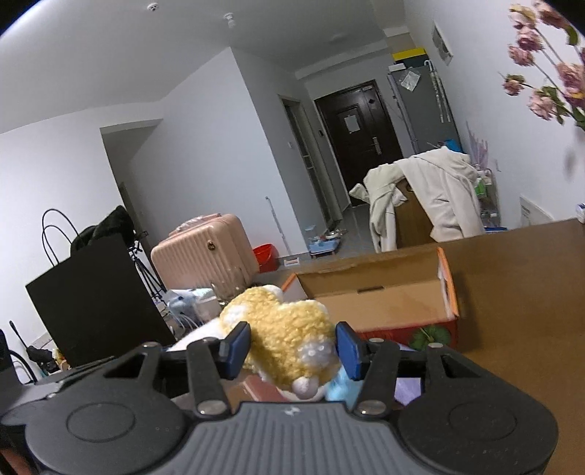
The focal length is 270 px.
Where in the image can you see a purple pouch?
[410, 391]

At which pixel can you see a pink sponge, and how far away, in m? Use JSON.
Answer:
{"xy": [256, 391], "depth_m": 0.285}

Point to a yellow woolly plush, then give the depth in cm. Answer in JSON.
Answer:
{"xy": [285, 329], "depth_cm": 13.3}

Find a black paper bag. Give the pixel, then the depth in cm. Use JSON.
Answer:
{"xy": [91, 292], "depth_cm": 44.2}

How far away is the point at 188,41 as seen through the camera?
1.889 meters

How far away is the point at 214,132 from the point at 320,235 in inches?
72.88

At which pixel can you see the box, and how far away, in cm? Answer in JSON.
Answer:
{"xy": [373, 292], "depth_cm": 55.8}

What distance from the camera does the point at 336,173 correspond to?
4628 millimetres

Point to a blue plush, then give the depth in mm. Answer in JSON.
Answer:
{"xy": [338, 387], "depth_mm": 265}

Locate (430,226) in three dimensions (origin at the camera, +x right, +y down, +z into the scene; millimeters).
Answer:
(600, -163, 1084)

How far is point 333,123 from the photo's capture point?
170.97 inches

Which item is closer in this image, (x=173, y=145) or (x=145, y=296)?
(x=145, y=296)

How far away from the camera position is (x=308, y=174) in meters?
3.570

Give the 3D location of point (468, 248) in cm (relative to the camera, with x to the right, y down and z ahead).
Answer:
(42.4, -3.8, 56.3)

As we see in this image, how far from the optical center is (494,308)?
356 millimetres

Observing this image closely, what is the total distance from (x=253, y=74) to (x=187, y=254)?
2.965m

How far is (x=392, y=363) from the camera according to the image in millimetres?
79

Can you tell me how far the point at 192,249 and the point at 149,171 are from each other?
142.47 inches

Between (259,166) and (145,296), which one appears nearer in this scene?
(145,296)

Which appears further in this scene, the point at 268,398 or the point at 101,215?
the point at 101,215

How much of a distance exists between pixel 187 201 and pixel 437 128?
10.652 feet

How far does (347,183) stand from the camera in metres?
4.755

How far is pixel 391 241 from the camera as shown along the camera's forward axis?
46.41 inches
